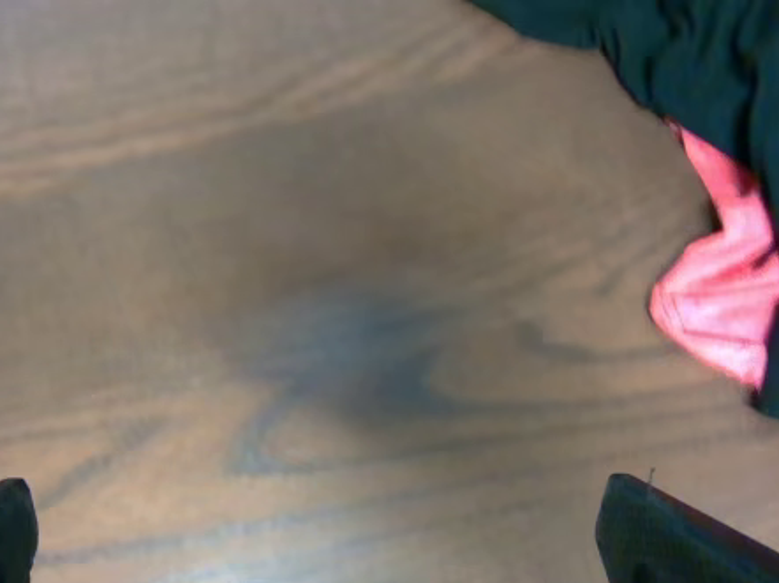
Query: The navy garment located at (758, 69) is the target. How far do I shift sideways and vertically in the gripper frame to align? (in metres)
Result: right: 0.252, up: 0.064
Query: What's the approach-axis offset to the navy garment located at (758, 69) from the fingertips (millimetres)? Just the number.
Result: 281
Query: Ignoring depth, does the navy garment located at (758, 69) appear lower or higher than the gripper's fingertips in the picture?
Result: higher
